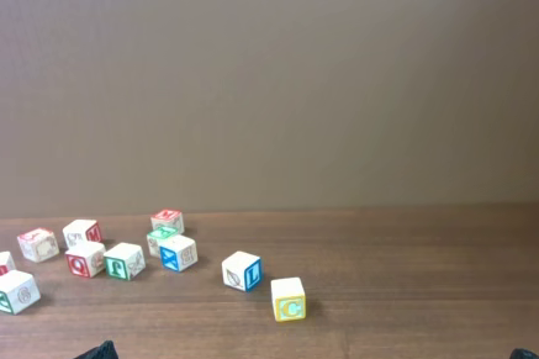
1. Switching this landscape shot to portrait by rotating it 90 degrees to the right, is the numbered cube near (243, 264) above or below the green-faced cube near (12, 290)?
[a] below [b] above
a
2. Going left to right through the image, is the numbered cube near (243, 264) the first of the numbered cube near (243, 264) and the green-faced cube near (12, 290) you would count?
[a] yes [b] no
b
